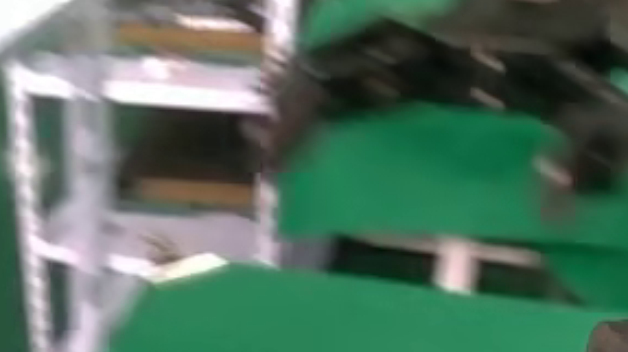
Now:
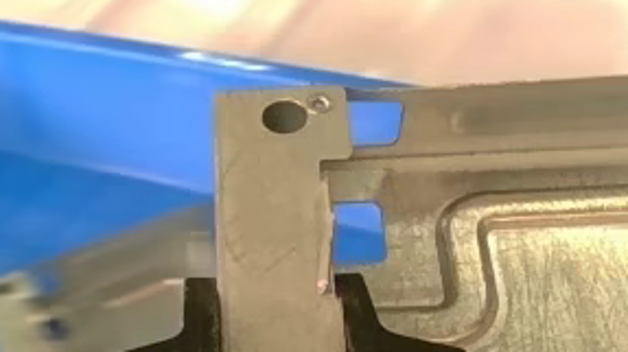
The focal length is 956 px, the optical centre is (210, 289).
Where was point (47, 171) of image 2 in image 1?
out of view
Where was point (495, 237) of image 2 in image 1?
out of view
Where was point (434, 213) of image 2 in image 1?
out of view
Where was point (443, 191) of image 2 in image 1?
out of view
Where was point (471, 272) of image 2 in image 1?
out of view
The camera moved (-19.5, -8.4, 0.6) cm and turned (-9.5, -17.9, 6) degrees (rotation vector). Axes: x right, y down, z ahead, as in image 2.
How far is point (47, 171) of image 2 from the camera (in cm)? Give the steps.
Same point in image 1: out of view, so can't triangulate
Depth by eye ~ 43.9 cm
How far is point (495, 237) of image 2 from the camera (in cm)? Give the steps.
Same point in image 1: out of view, so can't triangulate
Depth by eye ~ 18.9 cm
